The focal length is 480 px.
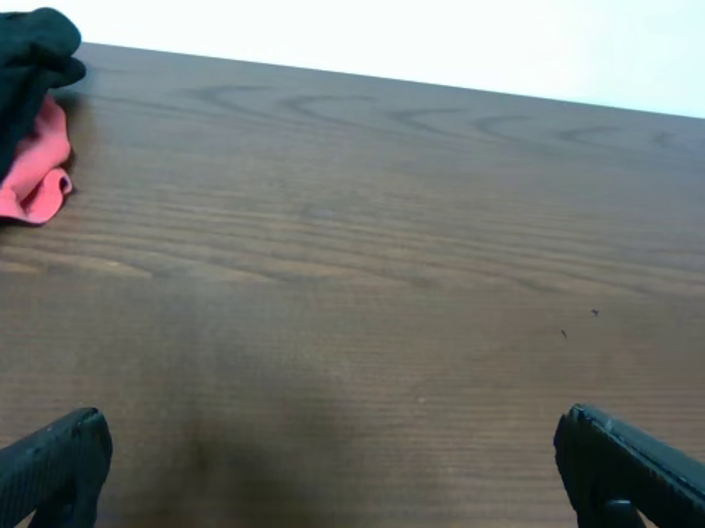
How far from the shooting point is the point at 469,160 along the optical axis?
18.01 inches

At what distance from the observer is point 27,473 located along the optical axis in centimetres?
6.9

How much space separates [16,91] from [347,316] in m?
0.250

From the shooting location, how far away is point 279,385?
9.51 inches

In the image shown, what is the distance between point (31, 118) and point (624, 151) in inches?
22.45

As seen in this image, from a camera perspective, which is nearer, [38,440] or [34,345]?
[38,440]

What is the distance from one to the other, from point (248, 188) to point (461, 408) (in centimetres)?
21.8

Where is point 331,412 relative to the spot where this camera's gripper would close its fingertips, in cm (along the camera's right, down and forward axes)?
(-0.6, 4.0, 14.0)

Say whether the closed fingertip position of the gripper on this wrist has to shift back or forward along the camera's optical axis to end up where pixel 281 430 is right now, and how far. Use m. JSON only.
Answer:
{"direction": "forward", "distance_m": 0.129}

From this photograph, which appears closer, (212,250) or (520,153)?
(212,250)

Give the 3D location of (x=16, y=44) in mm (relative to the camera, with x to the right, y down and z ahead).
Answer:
(-213, -139, 292)

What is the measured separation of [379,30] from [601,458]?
1.801 feet

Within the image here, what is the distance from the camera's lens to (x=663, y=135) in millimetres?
599

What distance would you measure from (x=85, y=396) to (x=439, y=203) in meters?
0.287

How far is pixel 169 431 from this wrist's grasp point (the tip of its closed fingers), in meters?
0.148

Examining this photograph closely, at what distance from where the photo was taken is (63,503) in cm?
8.0

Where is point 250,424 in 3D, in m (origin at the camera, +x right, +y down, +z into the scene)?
(-0.048, 0.076, 0.223)

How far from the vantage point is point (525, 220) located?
1.309ft

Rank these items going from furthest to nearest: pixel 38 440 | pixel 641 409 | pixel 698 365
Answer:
pixel 698 365, pixel 641 409, pixel 38 440

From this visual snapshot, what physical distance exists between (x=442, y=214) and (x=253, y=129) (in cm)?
18.5

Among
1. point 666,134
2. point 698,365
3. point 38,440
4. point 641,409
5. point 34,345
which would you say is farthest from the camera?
point 666,134

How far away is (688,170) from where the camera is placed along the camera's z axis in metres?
0.533

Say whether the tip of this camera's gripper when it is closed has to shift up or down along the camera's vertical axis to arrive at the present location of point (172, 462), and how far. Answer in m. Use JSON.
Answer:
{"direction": "down", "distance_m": 0.052}

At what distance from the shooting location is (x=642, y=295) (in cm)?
35.3

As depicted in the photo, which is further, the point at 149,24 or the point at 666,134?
the point at 666,134

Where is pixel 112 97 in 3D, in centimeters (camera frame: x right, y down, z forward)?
(-21.8, -15.1, 42.3)

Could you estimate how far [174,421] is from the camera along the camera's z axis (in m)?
0.216
